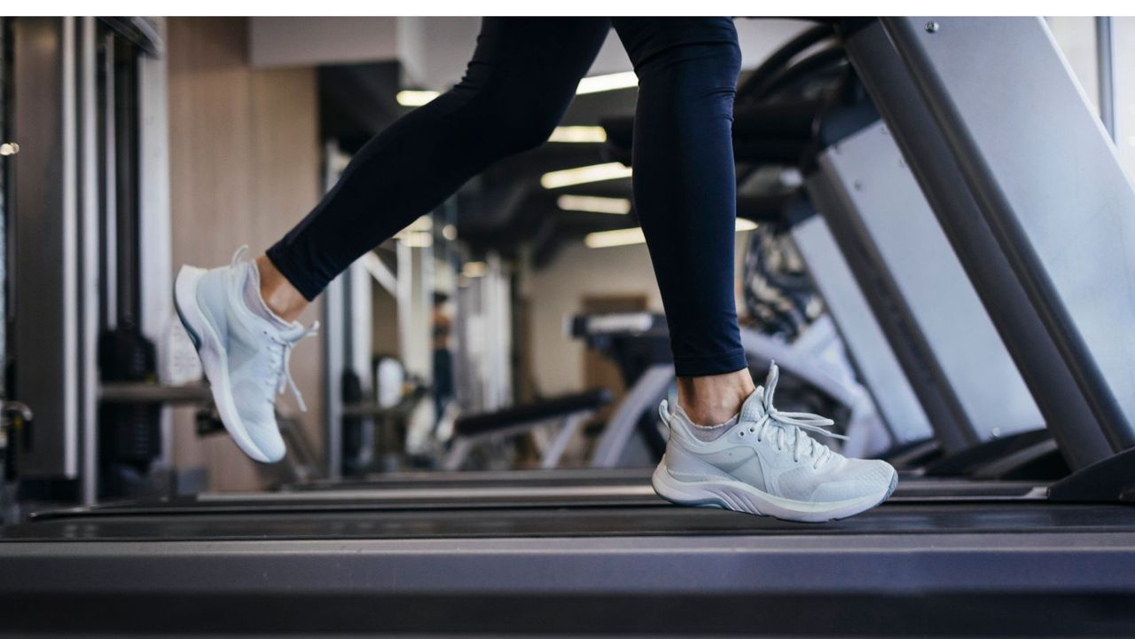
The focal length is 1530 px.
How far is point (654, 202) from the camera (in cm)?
164.5
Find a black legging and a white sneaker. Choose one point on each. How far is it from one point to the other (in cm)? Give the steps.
Black legging: pixel (523, 121), depth ≈ 178.1 cm
White sneaker: pixel (769, 466), depth ≈ 166.1 cm
Offset in the image plane ≈ 47.4 cm
Depth offset = 178.1 - 166.1 = 12.0 cm
Straight-line distance = √(offset in the image plane² + depth offset²) = √(47.4² + 12.0²) = 48.9 cm
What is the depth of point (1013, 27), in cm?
195.7
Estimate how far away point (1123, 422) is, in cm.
189.2
